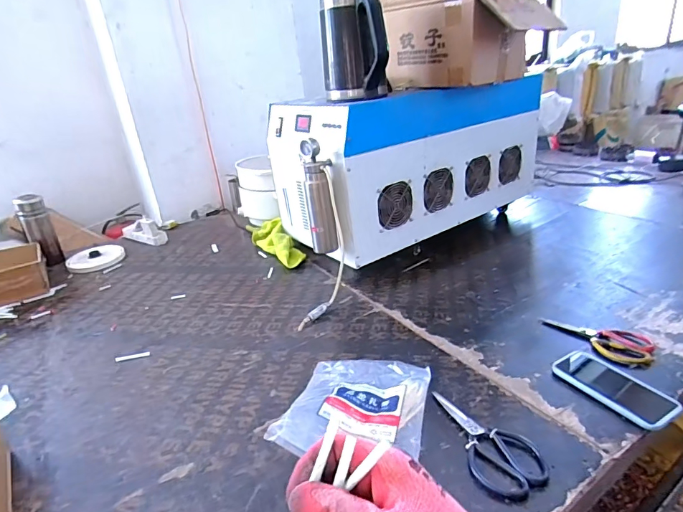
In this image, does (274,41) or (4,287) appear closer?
(4,287)

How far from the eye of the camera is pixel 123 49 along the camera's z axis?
1.422m

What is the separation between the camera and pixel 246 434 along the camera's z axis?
0.663 m

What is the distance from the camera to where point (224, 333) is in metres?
0.923

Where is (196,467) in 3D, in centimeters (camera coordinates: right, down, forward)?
(-20.5, 30.1, 61.6)

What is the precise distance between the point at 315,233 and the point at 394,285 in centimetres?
23.1

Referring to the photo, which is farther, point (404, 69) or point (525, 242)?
point (525, 242)

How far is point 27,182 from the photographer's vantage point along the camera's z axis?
171.2 cm

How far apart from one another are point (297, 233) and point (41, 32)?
4.176ft

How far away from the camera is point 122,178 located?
6.150 feet

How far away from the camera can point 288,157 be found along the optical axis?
1.138 metres

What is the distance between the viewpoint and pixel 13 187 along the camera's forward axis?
1.693 meters

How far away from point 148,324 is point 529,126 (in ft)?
3.920

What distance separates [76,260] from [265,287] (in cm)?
65.2

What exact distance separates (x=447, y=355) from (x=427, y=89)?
66.1 cm

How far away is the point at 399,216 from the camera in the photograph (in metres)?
1.077

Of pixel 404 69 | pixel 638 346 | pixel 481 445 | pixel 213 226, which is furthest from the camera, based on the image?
pixel 213 226

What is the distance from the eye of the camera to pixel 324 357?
0.817 metres

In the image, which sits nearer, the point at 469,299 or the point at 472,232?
the point at 469,299

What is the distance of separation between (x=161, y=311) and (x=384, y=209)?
1.936 ft

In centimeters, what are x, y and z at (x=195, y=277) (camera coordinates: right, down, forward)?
(-39.6, 6.0, 118.0)

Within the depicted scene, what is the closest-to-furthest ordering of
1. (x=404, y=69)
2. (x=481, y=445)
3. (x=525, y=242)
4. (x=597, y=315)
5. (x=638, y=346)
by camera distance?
(x=481, y=445), (x=638, y=346), (x=597, y=315), (x=404, y=69), (x=525, y=242)

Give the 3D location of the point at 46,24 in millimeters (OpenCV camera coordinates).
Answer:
(-1072, -847, 1600)
